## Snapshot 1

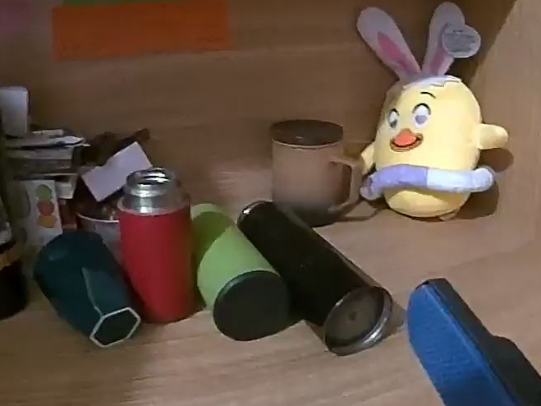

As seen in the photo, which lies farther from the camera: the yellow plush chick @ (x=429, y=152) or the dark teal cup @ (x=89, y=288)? The yellow plush chick.
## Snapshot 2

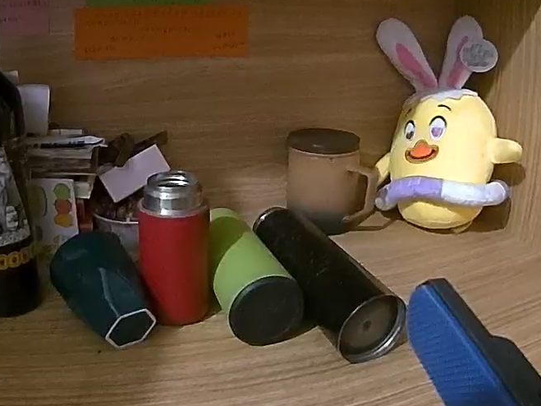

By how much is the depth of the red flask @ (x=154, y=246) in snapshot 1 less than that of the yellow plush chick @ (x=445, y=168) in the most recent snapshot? 141 mm.
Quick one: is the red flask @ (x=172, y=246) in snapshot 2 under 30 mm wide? No.
